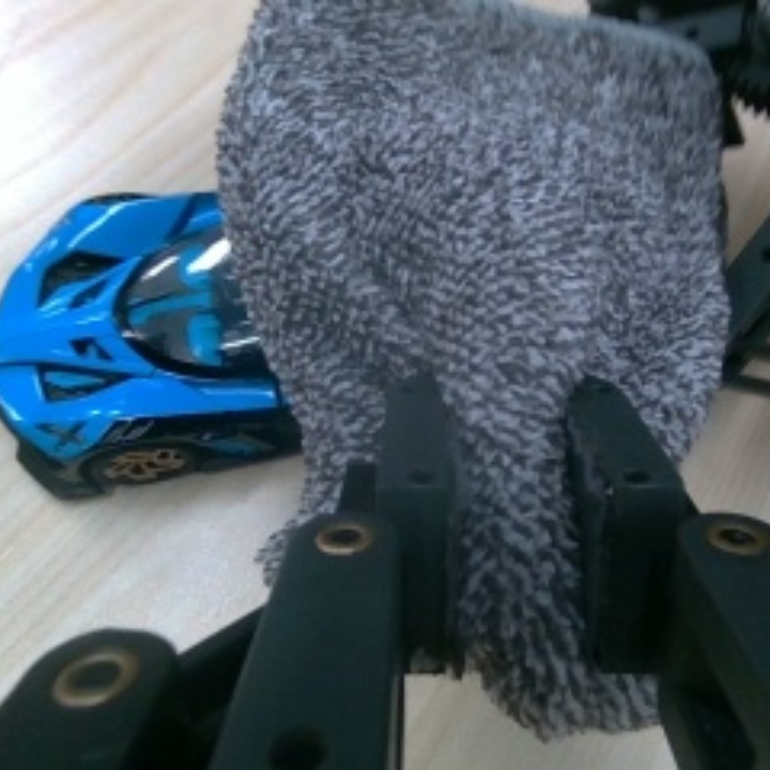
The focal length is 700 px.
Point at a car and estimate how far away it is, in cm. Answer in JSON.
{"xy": [136, 399], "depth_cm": 14.6}
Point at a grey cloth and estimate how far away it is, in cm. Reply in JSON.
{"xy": [473, 139], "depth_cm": 12.6}
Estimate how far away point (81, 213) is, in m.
0.163
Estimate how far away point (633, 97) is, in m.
0.138
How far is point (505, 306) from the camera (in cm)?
10.6
